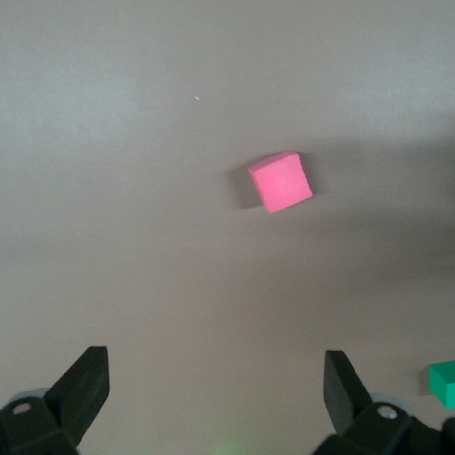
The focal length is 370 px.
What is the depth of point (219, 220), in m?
0.53
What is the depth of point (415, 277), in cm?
57.9
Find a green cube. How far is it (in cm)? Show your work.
Pixel: (452, 384)
Endpoints: (453, 361), (453, 408)
Span in the image = 408 − 361 = 47 px
True span ≈ 7.4 cm
Distance from the camera = focal length × true span / span in the image = 370 × 7.4 / 47 = 58.3 cm
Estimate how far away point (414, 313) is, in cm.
59.8
